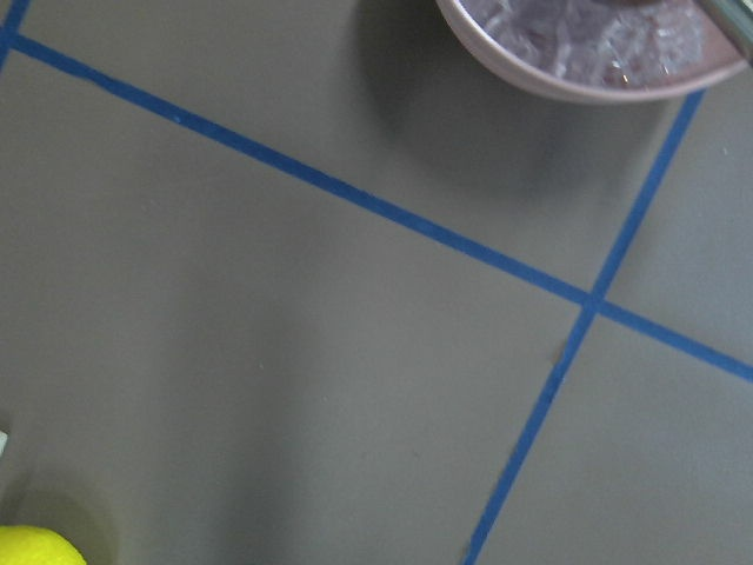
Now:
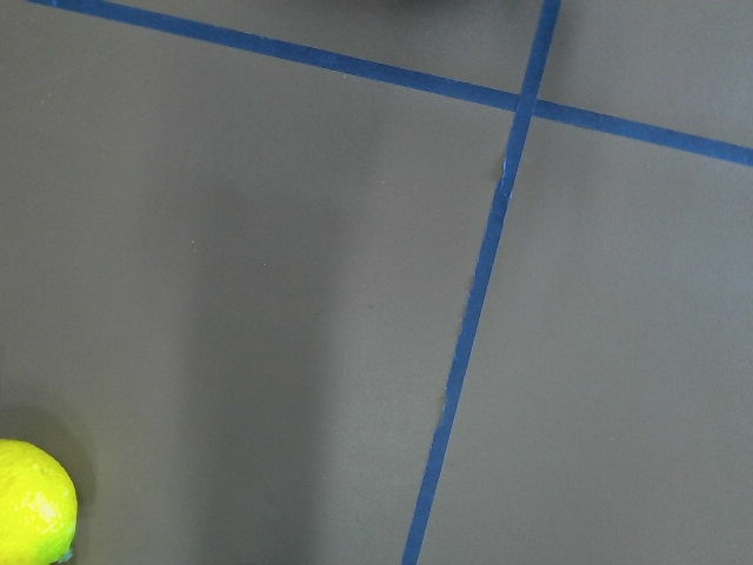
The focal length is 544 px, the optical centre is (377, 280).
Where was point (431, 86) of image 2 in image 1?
[513, 269]
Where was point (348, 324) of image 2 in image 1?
[393, 467]
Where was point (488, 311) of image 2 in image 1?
[523, 477]
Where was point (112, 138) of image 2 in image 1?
[207, 256]
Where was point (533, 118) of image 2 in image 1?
[597, 315]
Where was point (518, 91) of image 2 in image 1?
[588, 289]
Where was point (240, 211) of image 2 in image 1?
[315, 346]
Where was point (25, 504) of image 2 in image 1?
out of view
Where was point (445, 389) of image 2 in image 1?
[469, 540]
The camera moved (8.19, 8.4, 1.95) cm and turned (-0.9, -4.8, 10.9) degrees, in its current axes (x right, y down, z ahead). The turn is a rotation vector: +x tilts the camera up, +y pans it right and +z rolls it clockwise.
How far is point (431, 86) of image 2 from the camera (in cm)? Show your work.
In image 1: (513, 269)
Lens distortion: small
Corrected for the turn = (513, 269) rotated by (0.9, 4.8, -10.9) degrees = (557, 230)
Shift in y = 230 - 86 = 144 px
Pixels from centre = 230 - 280 = -50 px
Depth = (focal length · move down - pixels from centre · move ahead) / shift = (544 · 8.4 - (-50) · 1.95) / 144 = (4569.6 - (-97.5)) / 144 = 4667.1 / 144 = 32.4 cm
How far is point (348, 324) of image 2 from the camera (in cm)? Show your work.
In image 1: (393, 467)
Lens distortion: small
Corrected for the turn = (393, 467) rotated by (0.9, 4.8, -10.9) degrees = (473, 448)
Shift in x = 473 - 348 = 125 px
Pixels from centre = 473 - 377 = 96 px
Depth = (focal length · move right - pixels from centre · move ahead) / shift = (544 · 8.19 - 96 · 1.95) / 125 = (4455.36 - 187.2) / 125 = 4268.16 / 125 = 34.1 cm
